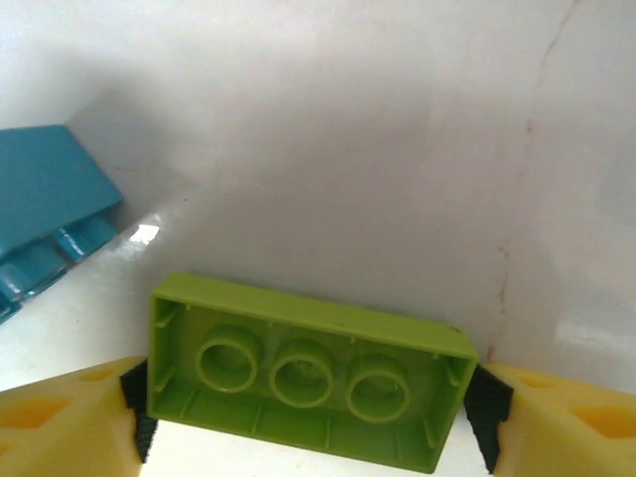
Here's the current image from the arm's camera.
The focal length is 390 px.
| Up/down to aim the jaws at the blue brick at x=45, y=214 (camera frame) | Up. |
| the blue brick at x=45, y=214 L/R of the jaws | Left. |
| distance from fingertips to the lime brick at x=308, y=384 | 10 mm. |
